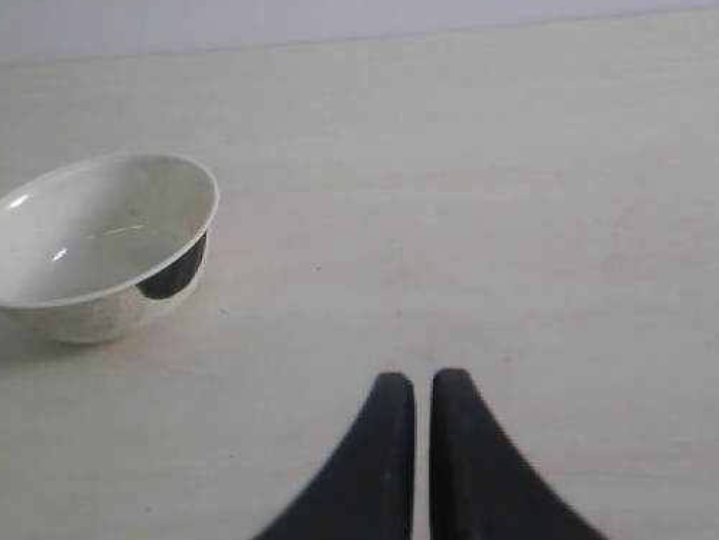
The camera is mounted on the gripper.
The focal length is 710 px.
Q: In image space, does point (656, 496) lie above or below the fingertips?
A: Below.
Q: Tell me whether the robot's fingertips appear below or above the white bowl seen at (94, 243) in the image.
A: Below.
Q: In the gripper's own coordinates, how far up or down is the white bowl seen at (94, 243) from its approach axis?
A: Down: 7.8 cm.
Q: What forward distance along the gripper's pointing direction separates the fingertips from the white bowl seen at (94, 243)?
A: 28.6 cm.
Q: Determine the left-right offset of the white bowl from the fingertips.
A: Left: 18.6 cm.
